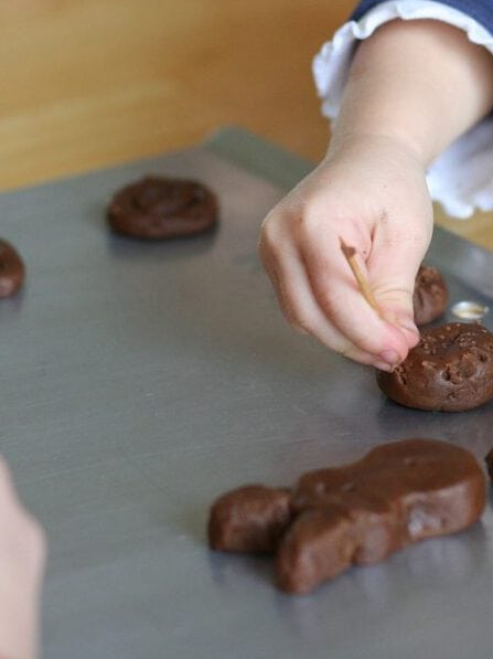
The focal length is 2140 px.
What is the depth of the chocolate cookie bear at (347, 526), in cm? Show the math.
Edge pixels: (211, 549), (483, 469)
Actual size ≈ 8.6 cm
Size in the image = √((483 - 211)² + (549 - 469)²) = 284 px
Depth = focal length · actual size / size in the image = 2140 · 8.6 / 284 = 64.8 cm
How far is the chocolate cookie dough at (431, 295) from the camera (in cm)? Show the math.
Edge pixels: (425, 264), (425, 326)
Actual size ≈ 2.3 cm
Size in the image = 326 - 264 = 62 px
Depth = focal length · actual size / size in the image = 2140 · 2.3 / 62 = 79.4 cm
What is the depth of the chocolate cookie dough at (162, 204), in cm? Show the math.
Edge pixels: (106, 209), (219, 209)
Actual size ≈ 4.7 cm
Size in the image = 219 - 106 = 113 px
Depth = focal length · actual size / size in the image = 2140 · 4.7 / 113 = 89.0 cm
